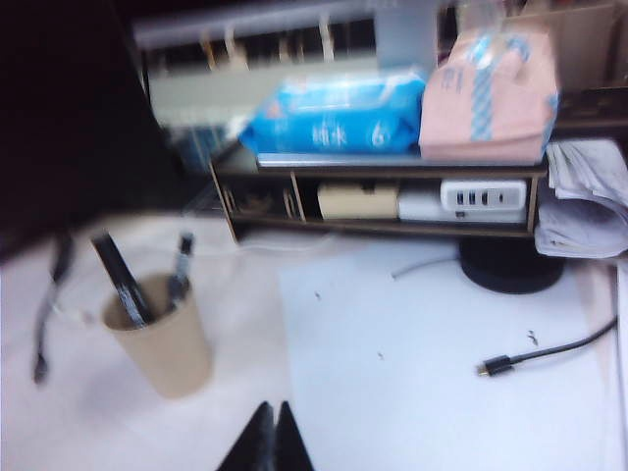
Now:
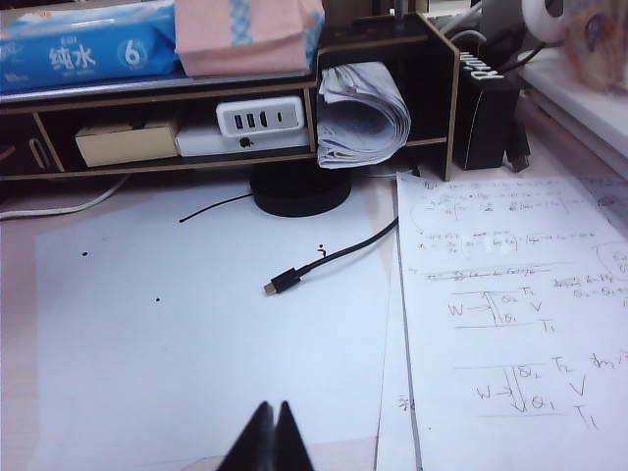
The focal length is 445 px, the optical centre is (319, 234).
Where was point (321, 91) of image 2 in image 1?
[551, 184]
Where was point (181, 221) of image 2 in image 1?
[394, 277]
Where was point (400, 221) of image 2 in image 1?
[621, 322]
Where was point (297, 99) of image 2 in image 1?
[523, 184]
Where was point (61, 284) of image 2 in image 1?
[301, 320]
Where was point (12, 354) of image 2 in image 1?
[271, 378]
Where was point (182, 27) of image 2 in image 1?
[426, 122]
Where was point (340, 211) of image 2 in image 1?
[551, 294]
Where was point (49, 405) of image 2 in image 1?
[303, 432]
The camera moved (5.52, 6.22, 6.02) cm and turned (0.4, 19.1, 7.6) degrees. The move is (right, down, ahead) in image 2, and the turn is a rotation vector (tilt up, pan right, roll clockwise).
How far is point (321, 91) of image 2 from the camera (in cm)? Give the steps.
In image 1: (551, 184)
Lens distortion: small
Without the rotation = (551, 184) rotated by (-0.4, -19.1, -7.6) degrees = (378, 174)
Shift in y = 174 − 91 = 83 px
Pixels from centre = 174 − 234 = -60 px
Depth = (focal length × move down − pixels from centre × move ahead) ÷ shift = (445 × 6.22 − (-60) × 6.02) ÷ 83 = (2767.9 − (-361.2)) ÷ 83 = 3129.1 ÷ 83 = 37.7 cm
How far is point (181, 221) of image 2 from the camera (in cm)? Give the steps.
In image 1: (394, 277)
Lens distortion: small
Without the rotation = (394, 277) rotated by (-0.4, -19.1, -7.6) degrees = (250, 280)
Shift in x = 250 − 181 = 69 px
Pixels from centre = 250 − 319 = -69 px
Depth = (focal length × move right − pixels from centre × move ahead) ÷ shift = (445 × 5.52 − (-69) × 6.02) ÷ 69 = (2456.4 − (-415.38)) ÷ 69 = 2871.78 ÷ 69 = 41.6 cm
